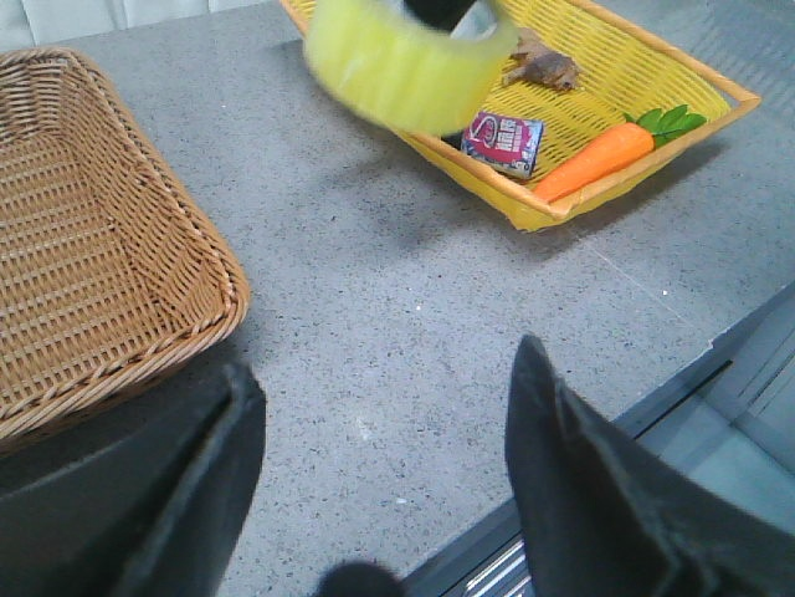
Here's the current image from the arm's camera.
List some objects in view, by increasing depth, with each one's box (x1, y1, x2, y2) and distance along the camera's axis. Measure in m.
1. yellow tape roll: [304, 0, 517, 136]; 0.298 m
2. brown wicker basket: [0, 49, 250, 451]; 0.398 m
3. orange toy carrot: [533, 106, 707, 203]; 0.496 m
4. yellow basket: [395, 0, 760, 230]; 0.608 m
5. brown toy animal: [503, 27, 580, 91]; 0.619 m

